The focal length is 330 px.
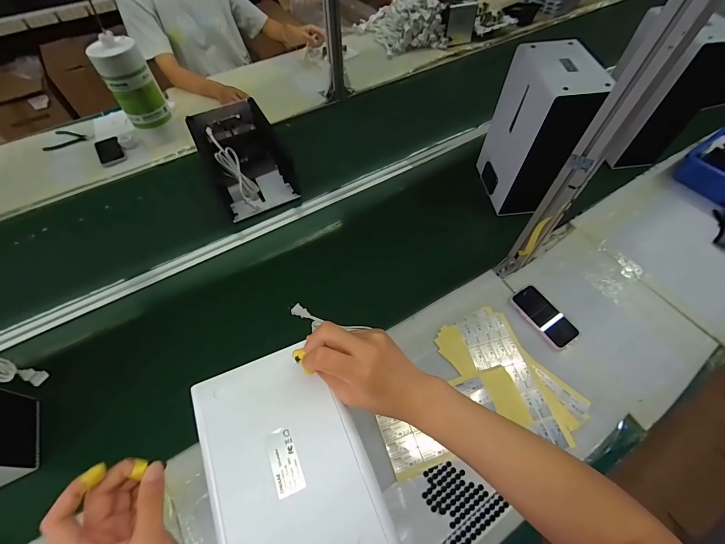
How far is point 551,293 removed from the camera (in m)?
0.755

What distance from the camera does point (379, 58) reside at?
1355mm

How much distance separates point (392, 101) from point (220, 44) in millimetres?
775

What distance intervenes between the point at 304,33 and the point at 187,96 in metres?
0.506

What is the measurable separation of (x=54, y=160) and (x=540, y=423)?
155.0 centimetres

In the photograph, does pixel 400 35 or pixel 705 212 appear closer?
pixel 705 212

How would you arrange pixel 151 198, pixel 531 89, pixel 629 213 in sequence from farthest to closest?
pixel 151 198 > pixel 629 213 > pixel 531 89

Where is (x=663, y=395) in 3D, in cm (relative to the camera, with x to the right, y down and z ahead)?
(60.1, 24.7, 66.3)

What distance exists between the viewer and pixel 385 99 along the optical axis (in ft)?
4.010

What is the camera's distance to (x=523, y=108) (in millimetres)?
749

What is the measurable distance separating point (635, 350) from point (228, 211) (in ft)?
3.342

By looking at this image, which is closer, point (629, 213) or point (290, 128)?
point (629, 213)

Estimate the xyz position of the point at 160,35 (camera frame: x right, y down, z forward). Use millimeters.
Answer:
(-737, -864, 1213)

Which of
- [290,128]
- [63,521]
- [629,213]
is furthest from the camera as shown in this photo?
[290,128]

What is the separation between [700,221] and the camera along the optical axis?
89.5 centimetres

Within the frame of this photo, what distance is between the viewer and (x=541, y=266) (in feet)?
2.676

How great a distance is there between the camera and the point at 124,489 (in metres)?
0.294

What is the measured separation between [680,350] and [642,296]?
4.85 inches

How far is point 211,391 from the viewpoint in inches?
12.95

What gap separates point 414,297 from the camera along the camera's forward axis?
0.914 meters

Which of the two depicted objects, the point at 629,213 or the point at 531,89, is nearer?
the point at 531,89

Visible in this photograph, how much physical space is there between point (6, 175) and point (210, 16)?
936 mm

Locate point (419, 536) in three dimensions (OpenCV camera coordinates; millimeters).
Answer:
(94, 434, 546)
